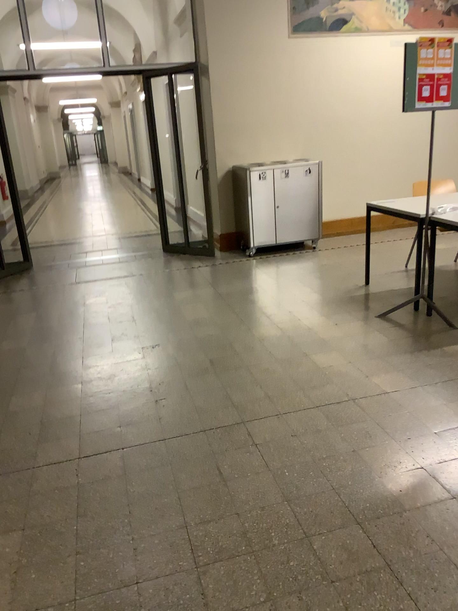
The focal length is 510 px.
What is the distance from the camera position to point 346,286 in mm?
4484

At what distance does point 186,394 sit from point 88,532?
107cm

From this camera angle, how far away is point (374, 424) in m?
2.41

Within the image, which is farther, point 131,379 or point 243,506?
point 131,379

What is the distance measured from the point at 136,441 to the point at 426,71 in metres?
2.88

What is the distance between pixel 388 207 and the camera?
3.90 metres

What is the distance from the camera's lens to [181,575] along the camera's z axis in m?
1.69

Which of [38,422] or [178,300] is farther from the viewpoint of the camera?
[178,300]

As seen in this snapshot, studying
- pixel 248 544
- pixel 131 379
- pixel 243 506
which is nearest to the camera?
pixel 248 544

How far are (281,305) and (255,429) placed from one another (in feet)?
5.88

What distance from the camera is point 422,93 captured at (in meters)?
3.30

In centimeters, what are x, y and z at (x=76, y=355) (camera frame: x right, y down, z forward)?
(-104, 39, 348)

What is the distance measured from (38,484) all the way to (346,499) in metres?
1.29

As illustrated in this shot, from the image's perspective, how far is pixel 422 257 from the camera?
11.8 feet

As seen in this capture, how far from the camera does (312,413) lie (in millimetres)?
2566

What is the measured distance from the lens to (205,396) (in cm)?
283

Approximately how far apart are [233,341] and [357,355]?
33.5 inches

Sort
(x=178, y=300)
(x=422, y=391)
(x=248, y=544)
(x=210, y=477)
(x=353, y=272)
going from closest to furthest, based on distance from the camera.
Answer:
(x=248, y=544) < (x=210, y=477) < (x=422, y=391) < (x=178, y=300) < (x=353, y=272)

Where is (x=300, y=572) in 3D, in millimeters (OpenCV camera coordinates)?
(237, 893, 1658)

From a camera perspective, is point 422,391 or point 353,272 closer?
point 422,391

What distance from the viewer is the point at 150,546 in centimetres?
181

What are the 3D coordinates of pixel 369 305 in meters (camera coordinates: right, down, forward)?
(1.11, 0.05, 3.98)

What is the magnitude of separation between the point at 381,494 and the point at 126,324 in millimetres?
2498
